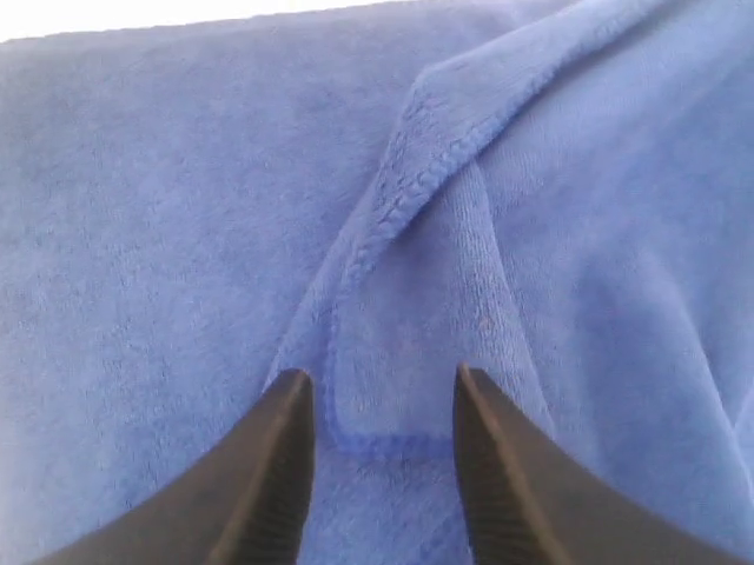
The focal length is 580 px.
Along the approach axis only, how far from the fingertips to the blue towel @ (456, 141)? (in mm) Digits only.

73

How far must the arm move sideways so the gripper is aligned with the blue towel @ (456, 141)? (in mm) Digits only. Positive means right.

+23

